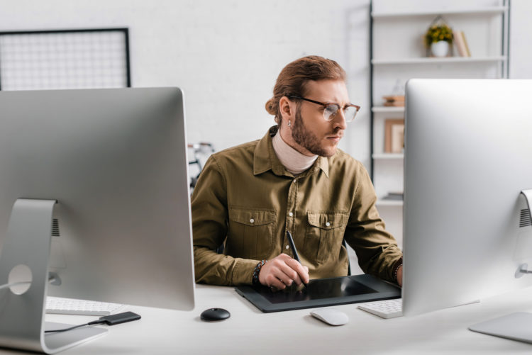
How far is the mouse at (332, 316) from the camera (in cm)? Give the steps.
Opposite edges: (310, 313), (349, 320)
Actual size: about 9.1 cm
Apparent size = sqrt((349 - 310)^2 + (320 - 313)^2) = 40 px
Focal length: about 740 px
Depth = focal length * actual size / apparent size = 740 * 9.1 / 40 = 168.3 cm
